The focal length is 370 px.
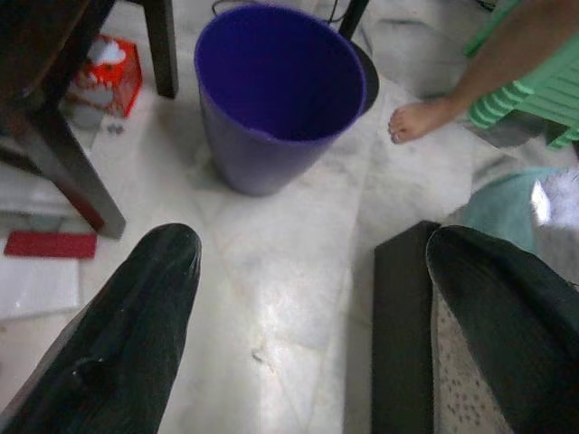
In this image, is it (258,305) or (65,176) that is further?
(258,305)

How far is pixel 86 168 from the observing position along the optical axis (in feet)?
1.65

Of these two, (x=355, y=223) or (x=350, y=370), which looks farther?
(x=355, y=223)

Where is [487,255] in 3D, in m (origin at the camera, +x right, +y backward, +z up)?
(0.042, -0.079, -0.008)

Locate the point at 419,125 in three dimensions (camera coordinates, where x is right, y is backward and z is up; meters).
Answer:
(0.336, -0.970, 0.248)

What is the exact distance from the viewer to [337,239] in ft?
2.73

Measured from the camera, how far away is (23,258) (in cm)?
64.9

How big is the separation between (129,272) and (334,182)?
2.711ft

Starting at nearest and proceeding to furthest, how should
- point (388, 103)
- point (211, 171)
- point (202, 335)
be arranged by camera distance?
point (202, 335), point (211, 171), point (388, 103)

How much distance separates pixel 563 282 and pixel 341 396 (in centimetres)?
72.8

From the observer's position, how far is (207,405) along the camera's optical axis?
0.65 meters

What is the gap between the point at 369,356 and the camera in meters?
0.76

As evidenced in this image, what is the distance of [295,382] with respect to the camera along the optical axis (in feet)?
2.30

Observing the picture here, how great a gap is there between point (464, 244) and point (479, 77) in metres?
0.92

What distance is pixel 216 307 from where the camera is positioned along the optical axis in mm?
711

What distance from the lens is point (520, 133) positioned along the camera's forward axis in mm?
1122

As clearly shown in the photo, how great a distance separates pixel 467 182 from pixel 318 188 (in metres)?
0.44
